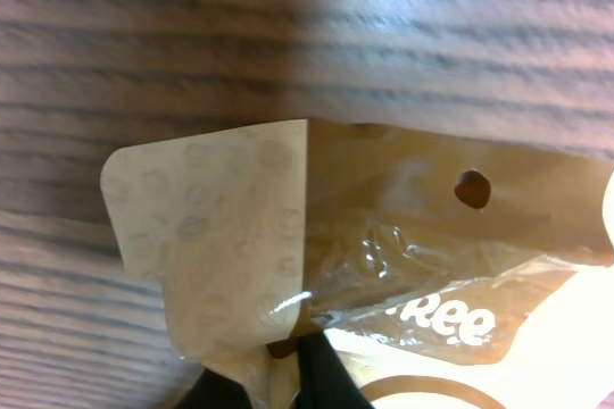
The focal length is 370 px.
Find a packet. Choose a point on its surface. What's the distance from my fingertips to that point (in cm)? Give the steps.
Where the fingertips would meet: pixel (271, 336), depth ≈ 9.5 cm
Packet: pixel (396, 234), depth ≈ 8.0 cm
Ahead = object depth − fingertip depth = 8.0 − 9.5 = -1.5 cm
Right of the fingertips ≈ 2.7 cm
Down from the fingertips ≈ -2.7 cm
Total distance = √(ahead² + right² + down²) = √((-1.5)² + 2.7² + (-2.7)²) = 4.1 cm
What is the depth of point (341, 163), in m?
0.075
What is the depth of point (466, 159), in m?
0.077
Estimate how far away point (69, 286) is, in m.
0.090
